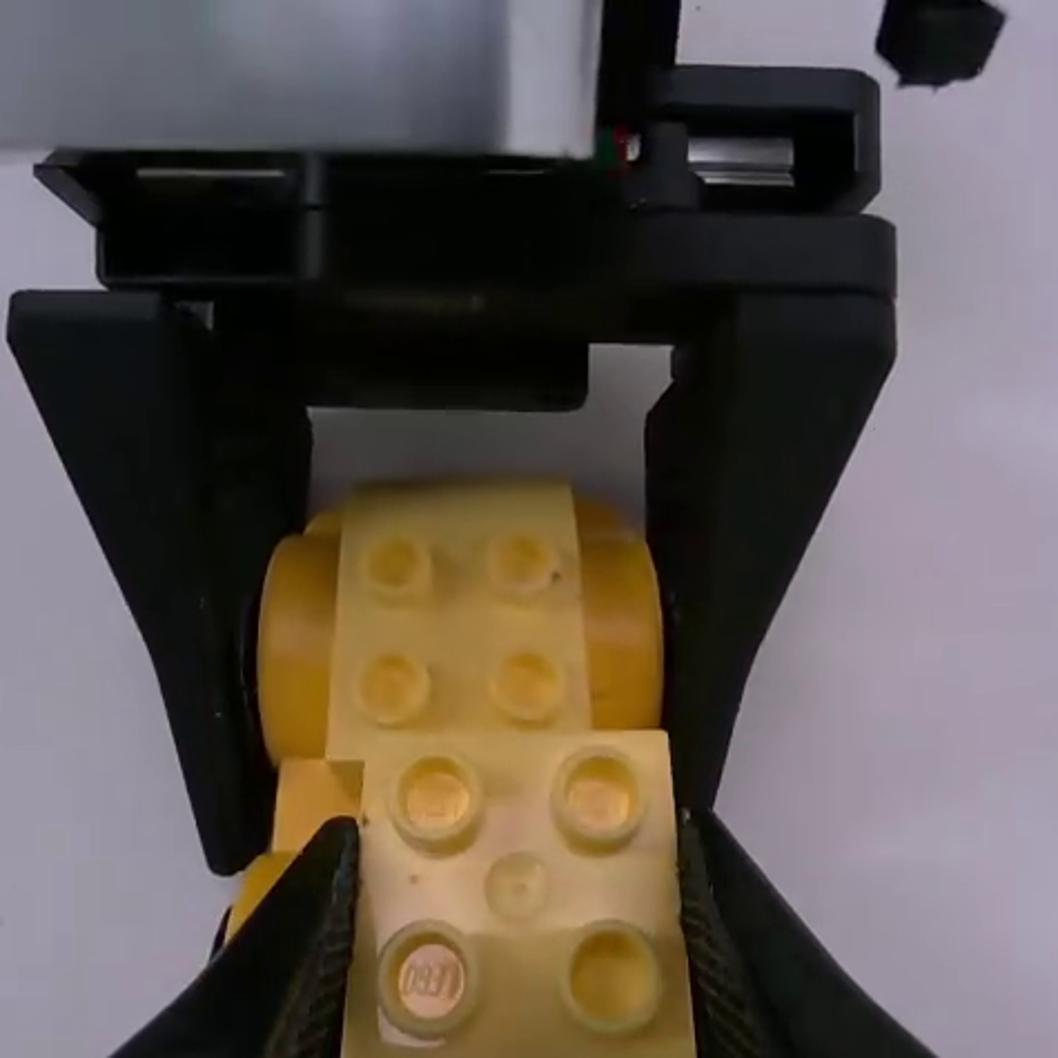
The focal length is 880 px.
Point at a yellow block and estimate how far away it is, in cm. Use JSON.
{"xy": [520, 941], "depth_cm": 8.4}
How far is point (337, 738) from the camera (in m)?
0.101
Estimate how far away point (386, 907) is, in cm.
8.5
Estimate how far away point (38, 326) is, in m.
0.097
